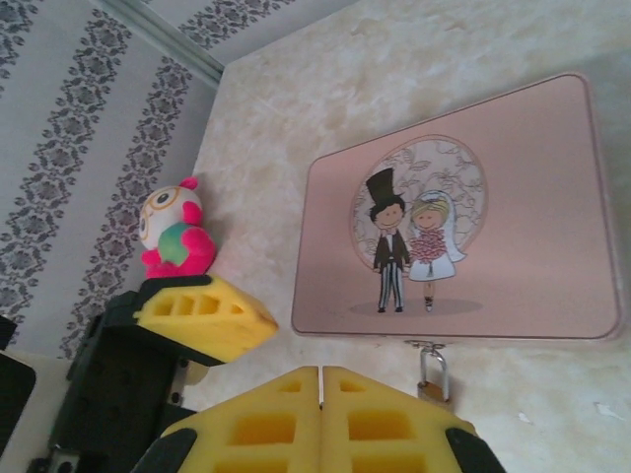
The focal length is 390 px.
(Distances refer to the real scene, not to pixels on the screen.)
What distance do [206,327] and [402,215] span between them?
18.9 centimetres

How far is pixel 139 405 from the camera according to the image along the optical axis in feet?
0.614

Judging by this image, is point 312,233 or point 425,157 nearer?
point 425,157

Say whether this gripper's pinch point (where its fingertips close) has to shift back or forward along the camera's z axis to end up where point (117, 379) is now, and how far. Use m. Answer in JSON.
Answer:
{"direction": "forward", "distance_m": 0.088}

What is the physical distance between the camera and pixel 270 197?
56.9 centimetres

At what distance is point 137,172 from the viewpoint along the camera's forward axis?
74.3cm

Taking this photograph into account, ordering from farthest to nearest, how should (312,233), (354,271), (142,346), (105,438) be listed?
(312,233)
(354,271)
(142,346)
(105,438)

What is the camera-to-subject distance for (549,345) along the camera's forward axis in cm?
22.6

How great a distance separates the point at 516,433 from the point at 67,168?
28.83 inches

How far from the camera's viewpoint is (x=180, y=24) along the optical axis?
73.9 cm

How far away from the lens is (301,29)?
2.163 ft

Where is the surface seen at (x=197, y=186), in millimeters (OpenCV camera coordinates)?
(-220, -101, 724)

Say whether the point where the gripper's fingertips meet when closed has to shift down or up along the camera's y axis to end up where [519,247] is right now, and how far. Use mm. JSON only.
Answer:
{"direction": "up", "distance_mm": 31}

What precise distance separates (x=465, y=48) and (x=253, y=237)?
0.358 meters

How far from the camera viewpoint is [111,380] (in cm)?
17.9

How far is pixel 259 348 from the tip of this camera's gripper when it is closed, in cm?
41.6

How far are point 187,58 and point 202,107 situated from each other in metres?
0.100

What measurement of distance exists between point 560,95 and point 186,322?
271 mm

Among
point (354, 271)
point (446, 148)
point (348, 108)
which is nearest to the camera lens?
point (446, 148)

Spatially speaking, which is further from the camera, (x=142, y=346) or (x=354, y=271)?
(x=354, y=271)

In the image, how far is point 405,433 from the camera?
0.068 m

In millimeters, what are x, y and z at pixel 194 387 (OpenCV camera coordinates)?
(-173, 210, 551)

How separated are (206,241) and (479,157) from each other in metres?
0.417

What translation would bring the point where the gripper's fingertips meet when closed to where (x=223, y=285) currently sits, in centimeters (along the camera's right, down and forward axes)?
(-4.3, -1.5, 8.5)

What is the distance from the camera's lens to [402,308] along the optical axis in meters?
0.285

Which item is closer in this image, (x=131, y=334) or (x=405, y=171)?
(x=131, y=334)

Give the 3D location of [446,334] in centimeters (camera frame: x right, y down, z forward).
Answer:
(8.7, 6.3, 25.8)
